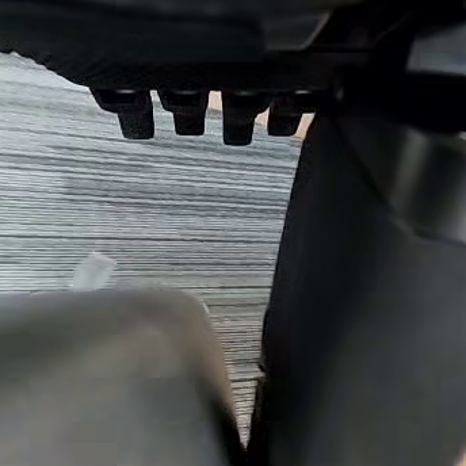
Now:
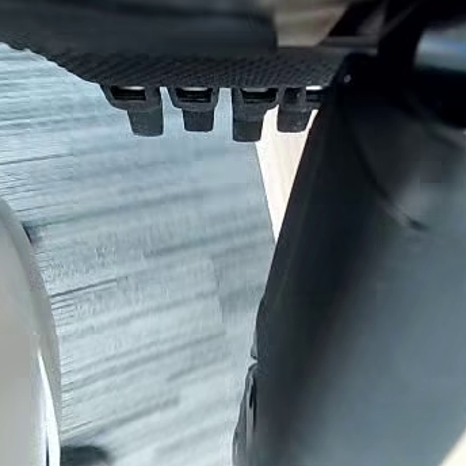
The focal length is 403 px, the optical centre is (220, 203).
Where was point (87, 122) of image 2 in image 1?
[217, 210]
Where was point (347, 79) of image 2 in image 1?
on the gripper
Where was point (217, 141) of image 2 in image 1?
hidden
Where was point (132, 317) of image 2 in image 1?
hidden
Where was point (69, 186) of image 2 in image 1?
[188, 271]
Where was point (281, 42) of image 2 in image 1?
on the gripper
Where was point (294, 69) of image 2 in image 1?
on the gripper
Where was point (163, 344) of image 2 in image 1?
out of view
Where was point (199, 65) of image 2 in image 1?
on the gripper
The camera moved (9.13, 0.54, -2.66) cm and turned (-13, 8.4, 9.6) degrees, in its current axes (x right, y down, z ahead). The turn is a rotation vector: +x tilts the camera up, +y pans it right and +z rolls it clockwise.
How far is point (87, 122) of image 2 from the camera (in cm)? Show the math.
Same point in image 1: (217, 210)
Lens distortion: small
Without the rotation = (217, 210) rotated by (13, -8.4, -9.6) degrees = (150, 123)
Parallax in x = 150 − 87 = 63 px
Pixels from centre = 150 − 220 = -70 px
Depth = (focal length × move right − pixels from centre × move ahead) ÷ parallax = (403 × 9.13 − (-70) × (-2.66)) ÷ 63 = (3679.39 − 186.2) ÷ 63 = 3493.19 ÷ 63 = 55.4 cm
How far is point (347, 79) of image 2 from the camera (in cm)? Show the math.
Same point in image 1: it moves with the camera, so can't triangulate
Depth by eye ≈ 5.0 cm
